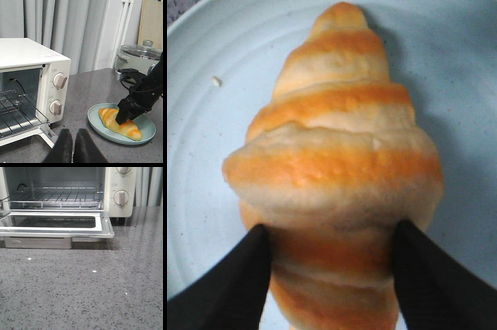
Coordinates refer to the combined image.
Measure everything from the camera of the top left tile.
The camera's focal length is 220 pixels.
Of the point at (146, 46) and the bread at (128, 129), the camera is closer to the bread at (128, 129).
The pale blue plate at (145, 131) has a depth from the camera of 26 inches.
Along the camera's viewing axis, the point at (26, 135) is 19 inches out.
